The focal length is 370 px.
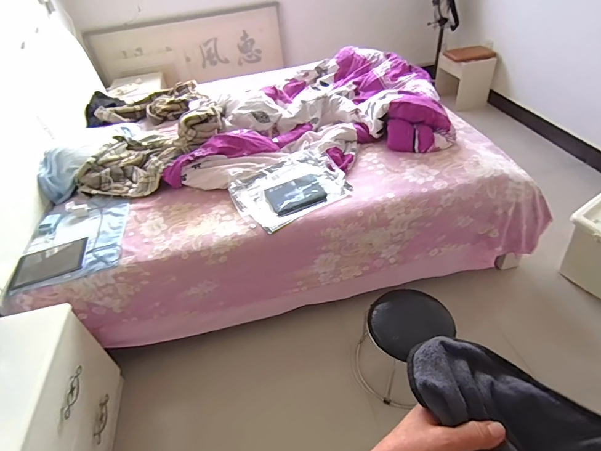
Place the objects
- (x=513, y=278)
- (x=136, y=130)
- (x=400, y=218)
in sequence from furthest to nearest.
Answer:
(x=136, y=130) → (x=513, y=278) → (x=400, y=218)

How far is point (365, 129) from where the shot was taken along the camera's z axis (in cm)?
164.8

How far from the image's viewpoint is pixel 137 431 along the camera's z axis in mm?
1287

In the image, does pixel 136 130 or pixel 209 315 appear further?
pixel 136 130

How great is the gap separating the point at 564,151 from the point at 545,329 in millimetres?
1251

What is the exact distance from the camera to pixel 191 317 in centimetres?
143.6

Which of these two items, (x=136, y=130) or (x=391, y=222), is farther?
(x=136, y=130)

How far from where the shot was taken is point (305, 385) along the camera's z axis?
1.555 meters

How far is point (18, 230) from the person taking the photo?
52.94 inches

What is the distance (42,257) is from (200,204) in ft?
1.875

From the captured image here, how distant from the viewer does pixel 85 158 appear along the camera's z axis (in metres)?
1.552

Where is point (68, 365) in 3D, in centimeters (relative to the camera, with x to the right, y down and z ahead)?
(-68.2, 41.0, 107.7)

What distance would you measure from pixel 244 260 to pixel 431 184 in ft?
2.449

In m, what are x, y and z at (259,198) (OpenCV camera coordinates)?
(-0.158, -0.106, 1.416)

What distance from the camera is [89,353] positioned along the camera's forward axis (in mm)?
1204

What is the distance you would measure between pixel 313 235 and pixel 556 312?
118.2cm

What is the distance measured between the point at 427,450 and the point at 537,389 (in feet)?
0.403

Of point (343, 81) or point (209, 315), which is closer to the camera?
point (209, 315)

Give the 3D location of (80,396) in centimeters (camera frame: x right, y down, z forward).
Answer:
(-65.9, 51.3, 109.9)

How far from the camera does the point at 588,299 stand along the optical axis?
5.049 feet

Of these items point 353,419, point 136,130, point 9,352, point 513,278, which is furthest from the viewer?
point 136,130

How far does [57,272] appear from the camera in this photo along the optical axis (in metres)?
1.238

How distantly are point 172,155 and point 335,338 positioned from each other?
3.454 feet
